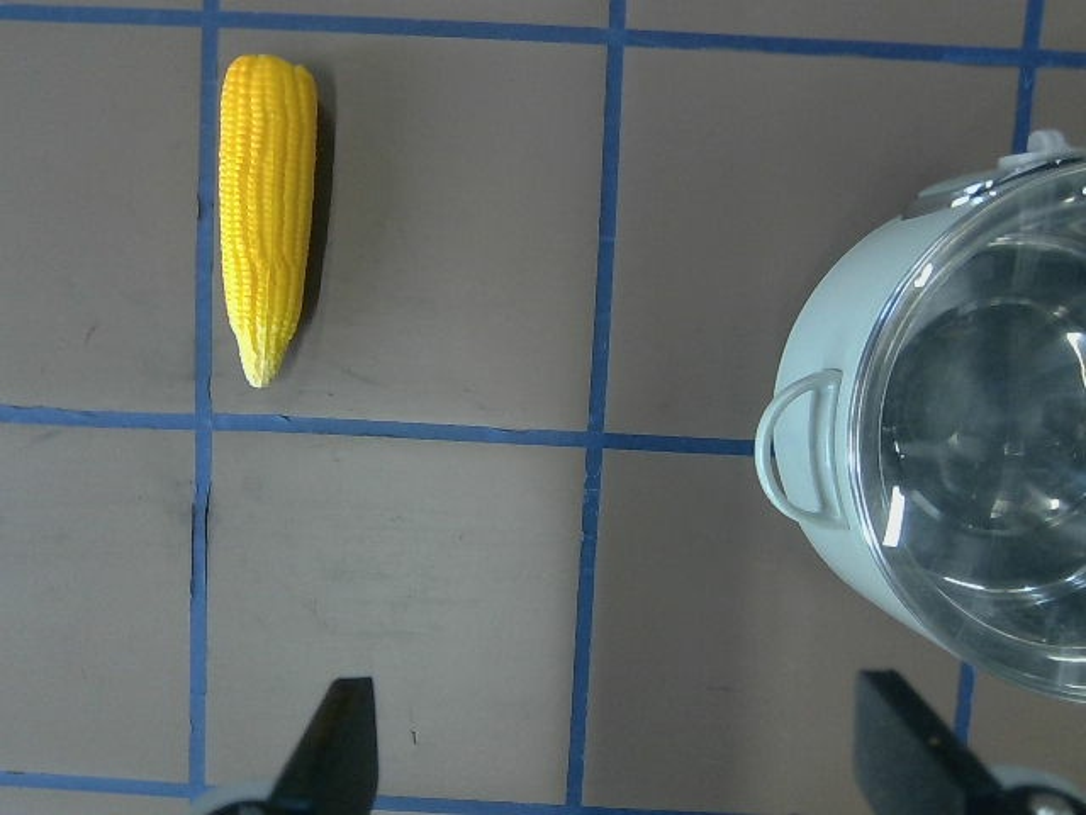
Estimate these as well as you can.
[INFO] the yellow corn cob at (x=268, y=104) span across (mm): 48
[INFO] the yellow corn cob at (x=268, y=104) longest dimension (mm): 183
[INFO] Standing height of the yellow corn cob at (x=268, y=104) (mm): 41
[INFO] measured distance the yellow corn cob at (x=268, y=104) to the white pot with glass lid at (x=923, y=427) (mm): 401
